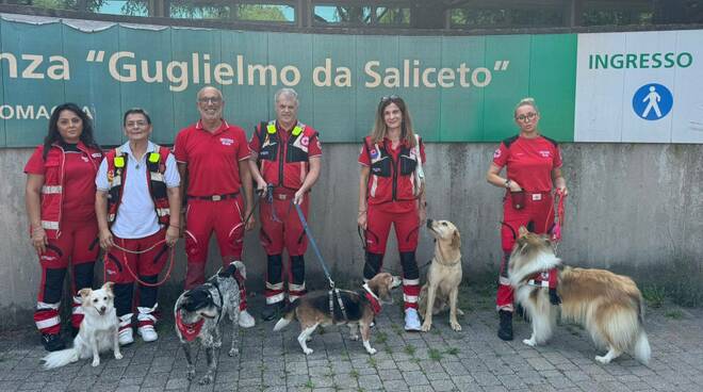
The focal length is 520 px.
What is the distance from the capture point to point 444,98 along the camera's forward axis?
234 inches

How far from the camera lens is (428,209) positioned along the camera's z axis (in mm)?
6121

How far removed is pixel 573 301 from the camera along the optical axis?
4.36m

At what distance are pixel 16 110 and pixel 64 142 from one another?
2.78 ft

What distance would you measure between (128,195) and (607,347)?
4222mm

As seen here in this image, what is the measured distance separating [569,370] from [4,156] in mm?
5380

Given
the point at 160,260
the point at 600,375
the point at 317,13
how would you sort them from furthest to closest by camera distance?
the point at 317,13
the point at 160,260
the point at 600,375

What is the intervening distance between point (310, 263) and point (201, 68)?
7.96ft

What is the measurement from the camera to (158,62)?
17.4ft

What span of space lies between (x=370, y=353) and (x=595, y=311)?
1.87m

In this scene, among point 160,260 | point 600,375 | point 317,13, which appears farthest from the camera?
point 317,13

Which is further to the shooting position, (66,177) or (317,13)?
(317,13)

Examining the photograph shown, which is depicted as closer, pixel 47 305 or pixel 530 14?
pixel 47 305

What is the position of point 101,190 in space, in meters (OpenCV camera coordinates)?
(-2.11, -0.05, 4.43)

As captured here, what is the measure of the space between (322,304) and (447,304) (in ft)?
5.10

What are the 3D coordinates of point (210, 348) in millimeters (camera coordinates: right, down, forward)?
(-1082, 1172, 4016)

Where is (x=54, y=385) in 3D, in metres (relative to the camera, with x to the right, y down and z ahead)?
(-2.23, 1.42, 3.94)

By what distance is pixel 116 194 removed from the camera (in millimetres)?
4504

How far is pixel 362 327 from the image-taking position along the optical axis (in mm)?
4402

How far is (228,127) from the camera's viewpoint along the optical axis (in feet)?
16.1

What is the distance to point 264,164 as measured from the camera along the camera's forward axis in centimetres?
501

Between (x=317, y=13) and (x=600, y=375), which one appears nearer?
(x=600, y=375)

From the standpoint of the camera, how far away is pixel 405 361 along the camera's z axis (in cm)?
430
